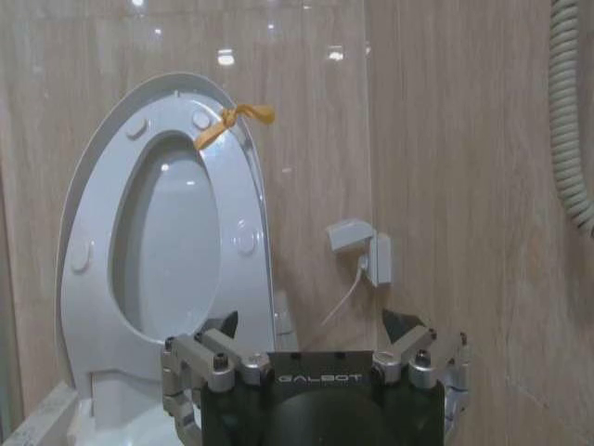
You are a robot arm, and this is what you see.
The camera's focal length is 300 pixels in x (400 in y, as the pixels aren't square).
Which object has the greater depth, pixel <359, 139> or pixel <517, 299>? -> pixel <359, 139>
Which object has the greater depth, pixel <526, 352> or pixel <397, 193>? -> pixel <397, 193>
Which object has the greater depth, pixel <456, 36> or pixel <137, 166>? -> pixel <137, 166>
